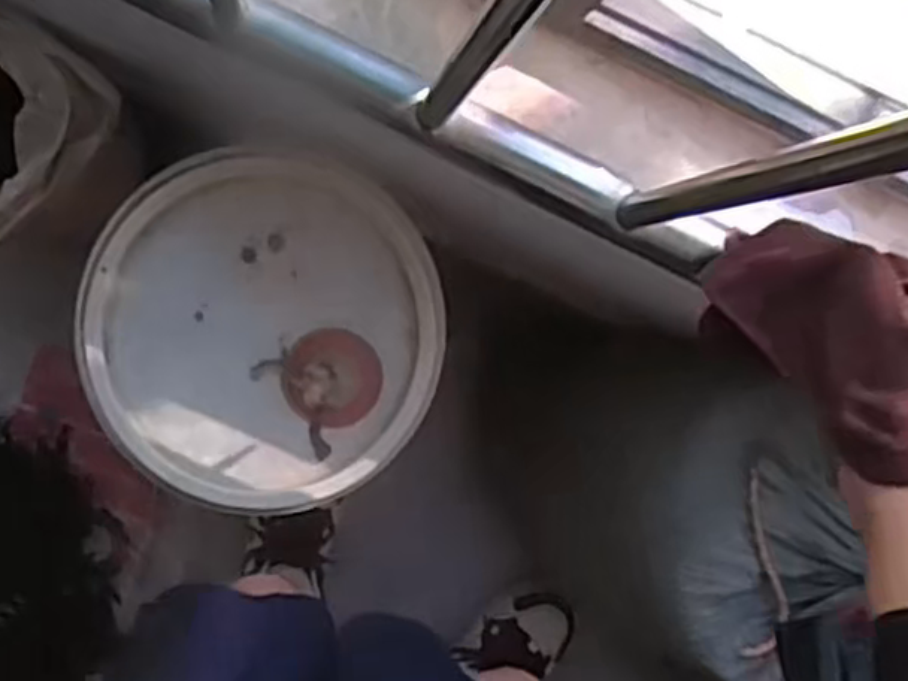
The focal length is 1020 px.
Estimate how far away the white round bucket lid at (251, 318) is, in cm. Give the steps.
Edges: (74, 330), (446, 330)
Actual size ≈ 31.7 cm
Size in the image = 446 - 74 = 372 px
Depth = focal length × actual size / size in the image = 1020 × 31.7 / 372 = 86.9 cm
